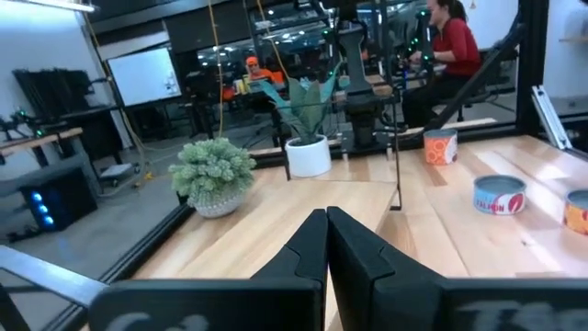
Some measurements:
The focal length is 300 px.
How far does pixel (344, 196) lie from the point of view of this shot? Report lengths in meters. Digits only.
0.45
Looking from the camera, how much further away is pixel (238, 104) than pixel (344, 277)? Report lengths in meters. Digits only.
4.49
In terms of distance to the camera, which is greater: pixel (413, 307) or pixel (96, 194)?
pixel (96, 194)
Report the point-to-point distance between pixel (413, 307) and pixel (96, 194). Report lengths in meters. Digits only.
4.55
From where this photo was taken, how far away is pixel (558, 75)? Report lengths in meters. Digits only.
3.49
Range to pixel (503, 14)? Report lengths in meters. Digits only.
3.28
